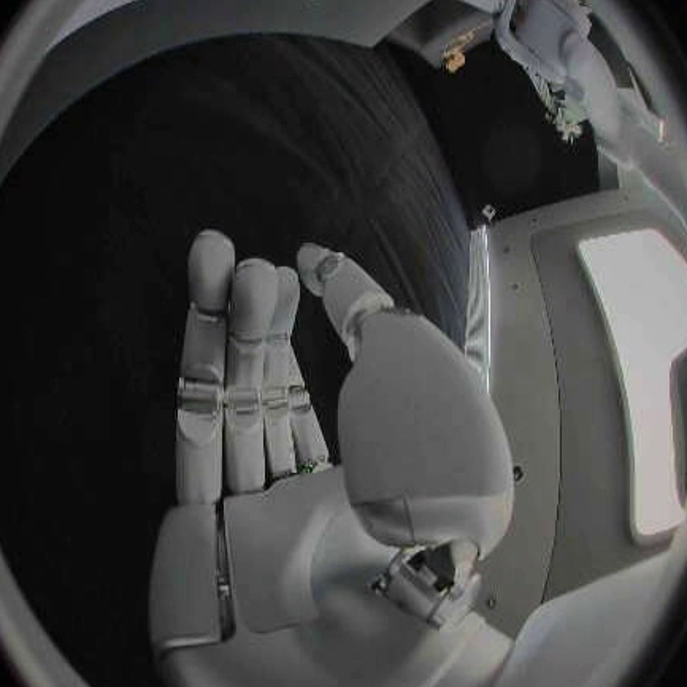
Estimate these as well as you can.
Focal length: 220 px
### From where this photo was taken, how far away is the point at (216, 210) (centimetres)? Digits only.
51.8

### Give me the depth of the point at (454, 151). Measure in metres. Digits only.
2.034

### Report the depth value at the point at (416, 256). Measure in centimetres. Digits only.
139.9

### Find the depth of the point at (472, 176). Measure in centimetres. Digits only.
215.1

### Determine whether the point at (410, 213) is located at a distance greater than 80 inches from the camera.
no

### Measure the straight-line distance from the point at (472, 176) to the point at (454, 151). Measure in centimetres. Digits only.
34.8

